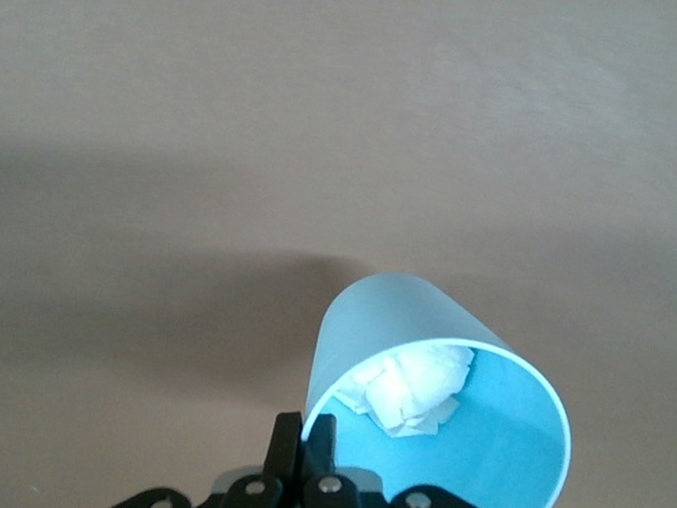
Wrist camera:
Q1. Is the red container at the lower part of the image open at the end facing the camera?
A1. The container is light blue rather than red, and its end facing the camera is open.

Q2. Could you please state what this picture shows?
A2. The picture shows a black gripper beside a tilted light blue container with a crumpled white wad inside, against a plain greyish-beige surface.

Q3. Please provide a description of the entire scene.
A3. A light blue cup-like container is tilted so that its open end faces the camera, and a crumpled white wad is visible inside it. Black gripper parts with metal screws appear at the bottom edge, next to the container's rim. The background is a plain greyish-beige surface with soft shadows.

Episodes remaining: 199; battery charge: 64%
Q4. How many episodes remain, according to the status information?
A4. There are 199 episodes remaining.

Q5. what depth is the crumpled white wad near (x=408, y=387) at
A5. 210 millimetres.

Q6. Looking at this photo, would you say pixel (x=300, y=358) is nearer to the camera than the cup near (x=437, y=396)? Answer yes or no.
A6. No.

